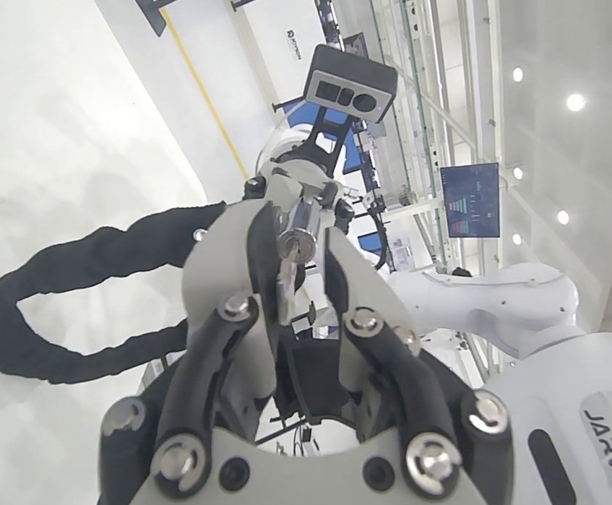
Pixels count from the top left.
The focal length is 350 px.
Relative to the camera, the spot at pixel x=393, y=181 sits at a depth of 209.0in.
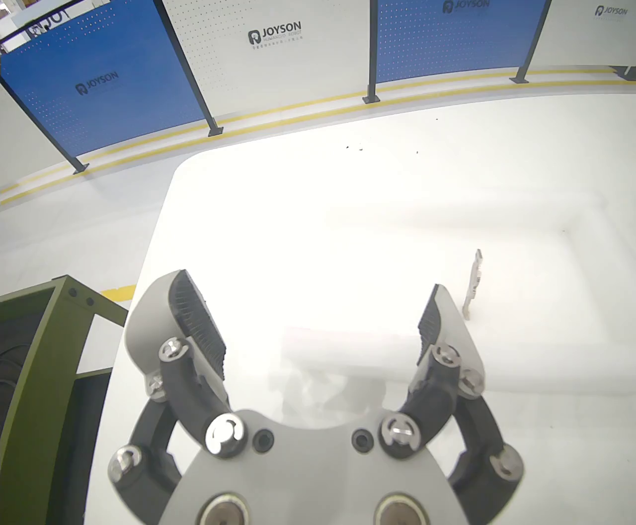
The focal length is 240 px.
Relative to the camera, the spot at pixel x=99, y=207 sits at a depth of 70.7in.
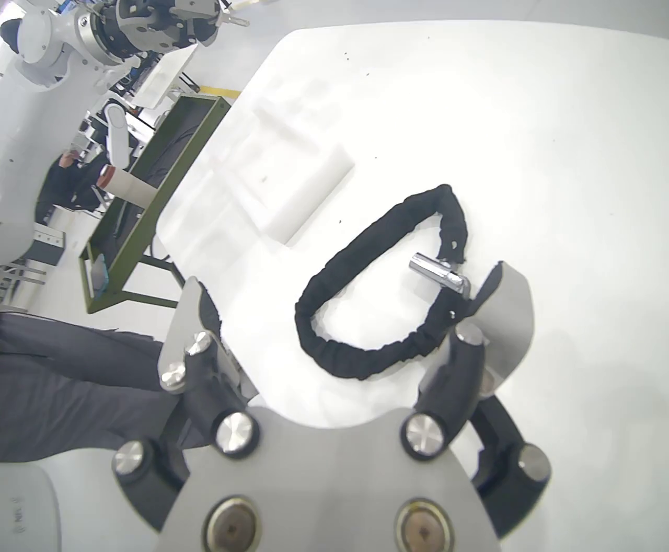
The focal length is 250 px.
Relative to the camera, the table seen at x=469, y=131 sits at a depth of 11.3in.
